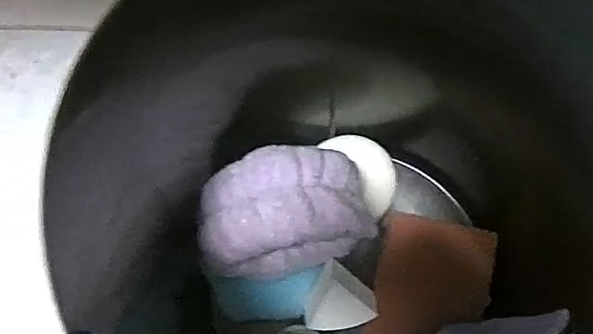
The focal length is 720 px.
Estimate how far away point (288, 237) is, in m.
0.386
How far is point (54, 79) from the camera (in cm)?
50.5
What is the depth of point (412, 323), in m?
0.432
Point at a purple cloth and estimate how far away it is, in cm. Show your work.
Location: (288, 209)
Opposite edges: (199, 237), (361, 181)
Apparent size = sqrt((361 - 199)^2 + (237 - 181)^2) = 171 px
True size: about 9.9 cm
Depth = focal length * true size / apparent size = 720 * 9.9 / 171 = 41.7 cm
